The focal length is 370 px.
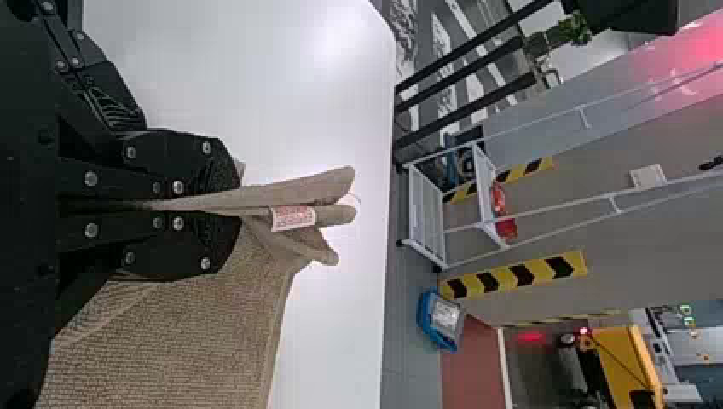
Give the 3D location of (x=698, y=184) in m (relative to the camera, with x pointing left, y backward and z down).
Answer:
(-1.448, -1.605, -0.079)

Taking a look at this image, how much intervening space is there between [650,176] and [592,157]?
30.3cm

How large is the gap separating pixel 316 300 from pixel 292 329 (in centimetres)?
3.9

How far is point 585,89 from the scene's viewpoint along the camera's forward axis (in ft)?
7.27

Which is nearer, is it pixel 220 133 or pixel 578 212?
pixel 220 133

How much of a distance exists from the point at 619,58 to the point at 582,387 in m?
3.72

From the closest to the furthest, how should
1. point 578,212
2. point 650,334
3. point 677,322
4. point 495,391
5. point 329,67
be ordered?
point 329,67 < point 578,212 < point 495,391 < point 650,334 < point 677,322

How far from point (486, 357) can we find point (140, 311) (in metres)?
2.68

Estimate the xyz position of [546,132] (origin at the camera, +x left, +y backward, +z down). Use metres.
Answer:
(-1.101, -2.261, -0.435)

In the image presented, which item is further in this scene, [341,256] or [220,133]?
[341,256]

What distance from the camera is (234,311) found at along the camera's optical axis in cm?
27.1

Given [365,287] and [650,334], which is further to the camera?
[650,334]

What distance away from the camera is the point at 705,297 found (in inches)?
77.50

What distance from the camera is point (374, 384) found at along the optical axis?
0.37 m

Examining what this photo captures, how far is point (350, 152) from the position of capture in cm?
47.5

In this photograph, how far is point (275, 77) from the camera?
1.351ft

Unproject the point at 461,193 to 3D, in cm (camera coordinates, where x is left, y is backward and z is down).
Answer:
(-62.3, -245.4, -6.3)

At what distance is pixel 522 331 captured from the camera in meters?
3.27

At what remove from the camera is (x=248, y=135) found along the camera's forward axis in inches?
13.93

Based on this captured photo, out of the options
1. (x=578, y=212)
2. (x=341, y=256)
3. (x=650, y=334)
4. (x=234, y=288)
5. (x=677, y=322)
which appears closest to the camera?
(x=234, y=288)

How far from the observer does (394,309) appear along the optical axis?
1.86m

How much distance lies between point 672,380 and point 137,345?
30.780 ft

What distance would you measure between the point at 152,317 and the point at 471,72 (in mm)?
2307
